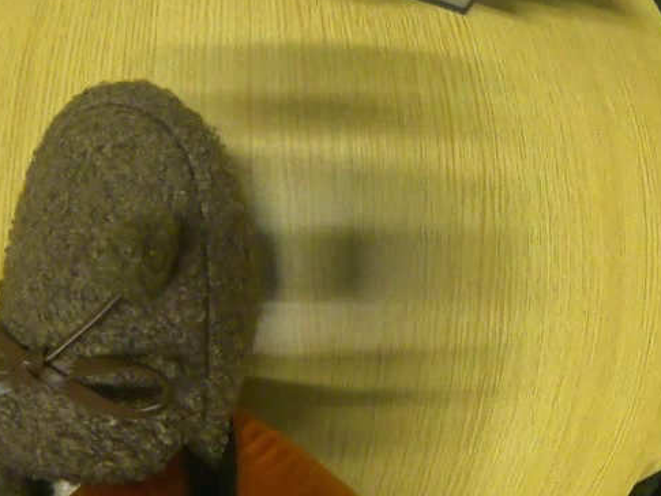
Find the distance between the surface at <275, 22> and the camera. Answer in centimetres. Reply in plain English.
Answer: The distance from the camera to the surface at <275, 22> is 20.5 cm.
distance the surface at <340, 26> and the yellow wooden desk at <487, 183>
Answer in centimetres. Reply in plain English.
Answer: Going straight from the surface at <340, 26> to the yellow wooden desk at <487, 183> covers 11.7 cm.
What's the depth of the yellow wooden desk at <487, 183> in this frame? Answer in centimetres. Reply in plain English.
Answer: The yellow wooden desk at <487, 183> is at a depth of 21.3 cm.
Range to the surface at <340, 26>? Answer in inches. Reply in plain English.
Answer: The estimated depth of the surface at <340, 26> from the camera is 8.2 in.
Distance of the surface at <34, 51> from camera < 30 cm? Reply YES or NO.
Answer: YES
